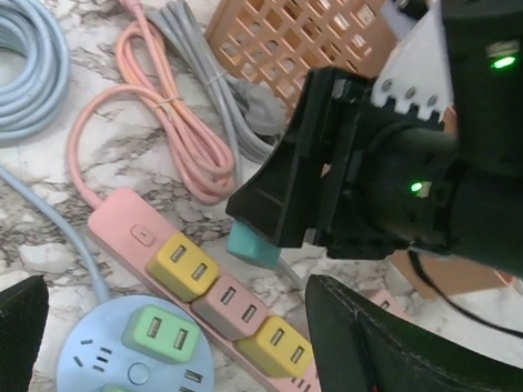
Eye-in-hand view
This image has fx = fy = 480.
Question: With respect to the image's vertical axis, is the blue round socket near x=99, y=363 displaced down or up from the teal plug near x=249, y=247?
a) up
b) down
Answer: b

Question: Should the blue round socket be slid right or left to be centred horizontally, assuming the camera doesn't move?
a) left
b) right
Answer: b

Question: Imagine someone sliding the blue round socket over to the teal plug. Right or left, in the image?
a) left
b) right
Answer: b

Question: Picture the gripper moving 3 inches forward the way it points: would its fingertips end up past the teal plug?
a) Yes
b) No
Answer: b

